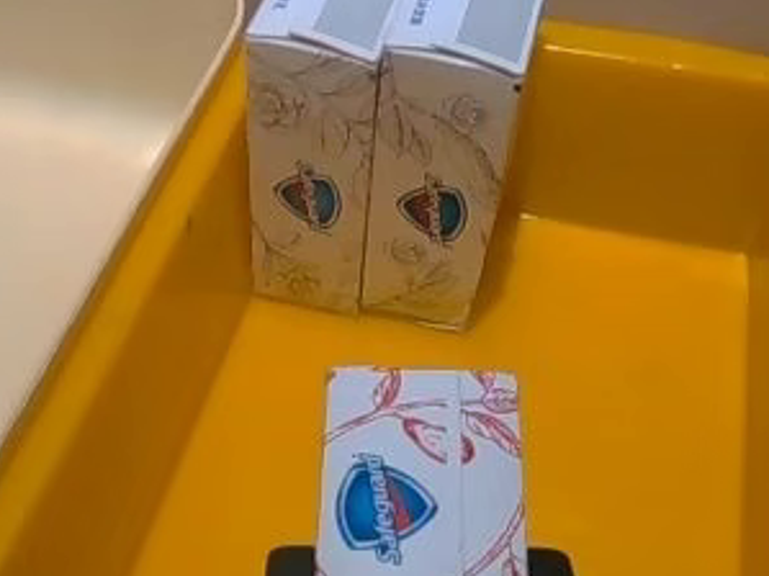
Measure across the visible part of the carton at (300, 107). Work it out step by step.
Actual size: about 3.3 cm
Endpoints: (251, 99), (373, 120)
Size in the image = sqrt((373 - 251)^2 + (120 - 99)^2) = 124 px
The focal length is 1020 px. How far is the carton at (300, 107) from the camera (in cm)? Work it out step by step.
Depth = focal length * actual size / size in the image = 1020 * 3.3 / 124 = 27.1 cm
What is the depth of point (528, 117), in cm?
32.3
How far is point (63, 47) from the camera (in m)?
0.367
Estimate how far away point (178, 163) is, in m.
0.267
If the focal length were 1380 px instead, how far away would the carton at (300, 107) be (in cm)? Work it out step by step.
Depth = focal length * actual size / size in the image = 1380 * 3.3 / 124 = 36.7 cm
